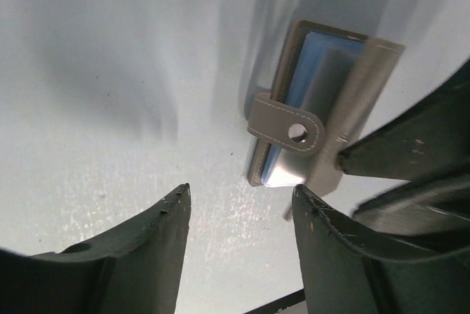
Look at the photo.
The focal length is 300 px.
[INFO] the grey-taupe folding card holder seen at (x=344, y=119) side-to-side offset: right by 6.1 cm
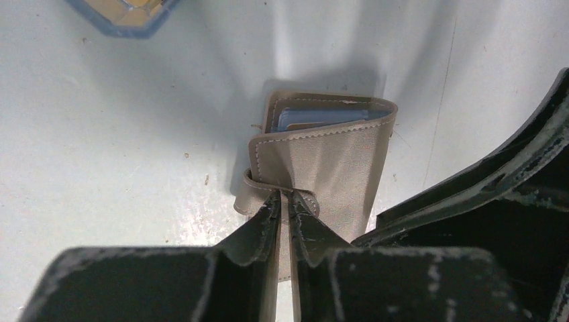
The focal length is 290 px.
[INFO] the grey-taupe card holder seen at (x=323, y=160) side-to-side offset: right by 2.1 cm
